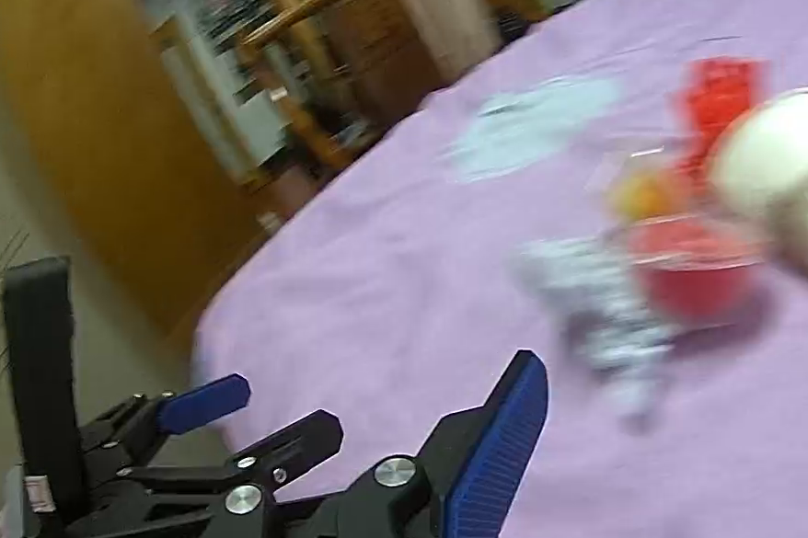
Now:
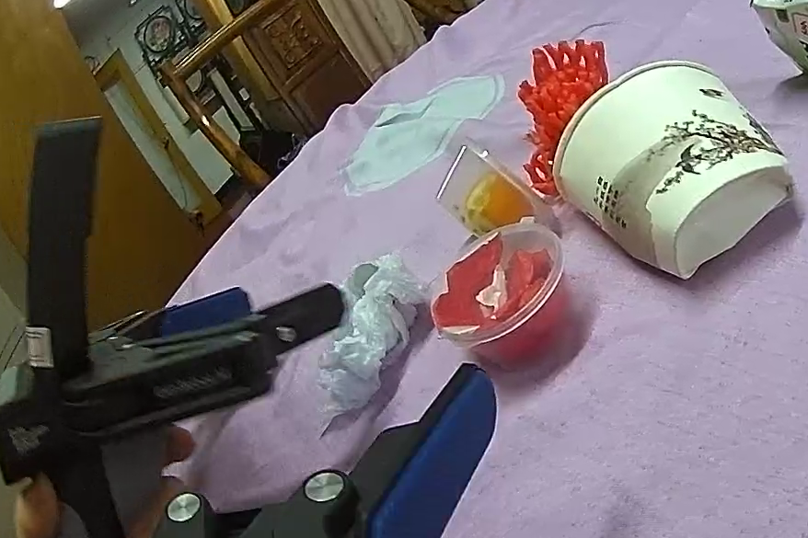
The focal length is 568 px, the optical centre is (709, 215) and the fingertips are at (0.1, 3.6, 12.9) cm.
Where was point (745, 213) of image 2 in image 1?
out of view
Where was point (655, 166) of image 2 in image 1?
out of view
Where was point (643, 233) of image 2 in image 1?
[804, 242]
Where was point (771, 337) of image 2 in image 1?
out of view
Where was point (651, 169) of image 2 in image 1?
out of view
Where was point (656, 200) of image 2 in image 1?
out of view
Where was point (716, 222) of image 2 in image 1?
out of view
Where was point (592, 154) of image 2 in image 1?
[751, 166]
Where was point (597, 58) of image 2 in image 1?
[750, 78]
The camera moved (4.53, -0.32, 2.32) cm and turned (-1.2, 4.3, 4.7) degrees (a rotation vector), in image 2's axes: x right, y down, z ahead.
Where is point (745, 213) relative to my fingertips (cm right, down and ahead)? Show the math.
In image 1: out of view, so can't triangulate
Estimated depth: about 20.0 cm
Right of the camera = (x - centre x) * depth / focal length = (745 - 709) * 20.0 / 568 = 1.3 cm
Down from the camera = (y - centre y) * depth / focal length = (213 - 215) * 20.0 / 568 = -0.1 cm
Offset = (right, down, depth) - fingertips = (1.3, -0.1, 20.0) - (0.1, 3.6, 12.9) = (1.2, -3.7, 7.1) cm
Between the fingers? no
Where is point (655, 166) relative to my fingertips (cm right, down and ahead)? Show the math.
In image 1: out of view, so can't triangulate
Estimated depth: about 20.1 cm
Right of the camera = (x - centre x) * depth / focal length = (655 - 709) * 20.1 / 568 = -1.9 cm
Down from the camera = (y - centre y) * depth / focal length = (166 - 215) * 20.1 / 568 = -1.7 cm
Offset = (right, down, depth) - fingertips = (-1.9, -1.7, 20.1) - (0.1, 3.6, 12.9) = (-2.0, -5.3, 7.2) cm
Between the fingers? no
